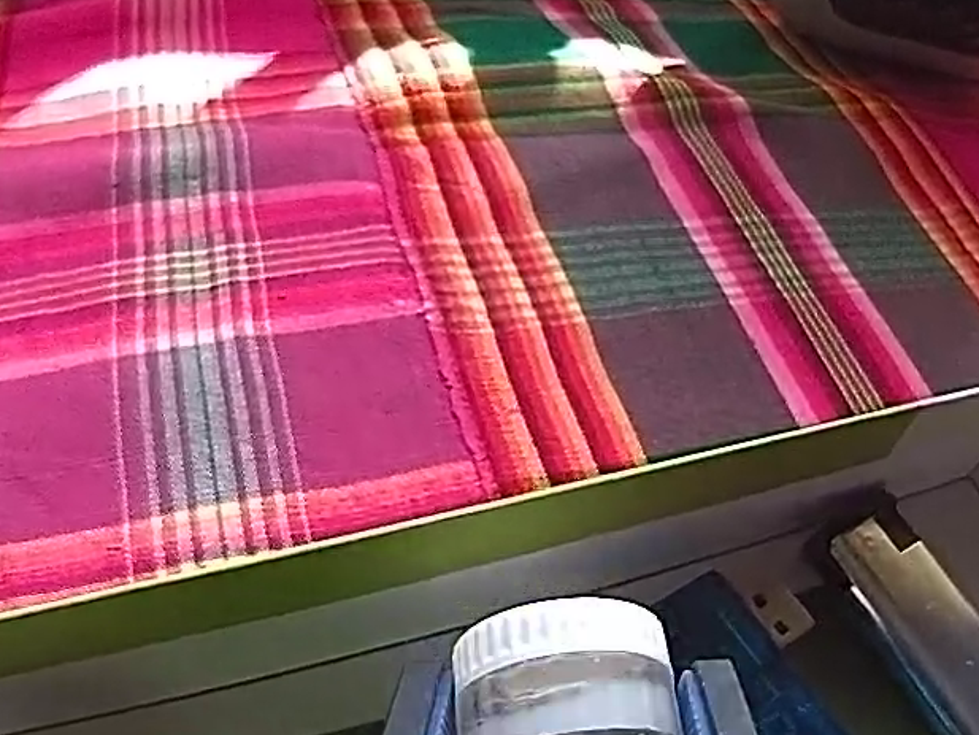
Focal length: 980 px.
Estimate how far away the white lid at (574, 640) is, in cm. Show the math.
Real size: about 2.5 cm
Edges: (455, 648), (664, 635)
Size in pixels = sqrt((664 - 455)^2 + (648 - 635)^2) = 209 px
Depth = focal length * real size / size in pixels = 980 * 2.5 / 209 = 11.7 cm
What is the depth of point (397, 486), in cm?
17.5
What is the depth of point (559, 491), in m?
0.137
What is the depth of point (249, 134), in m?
0.226
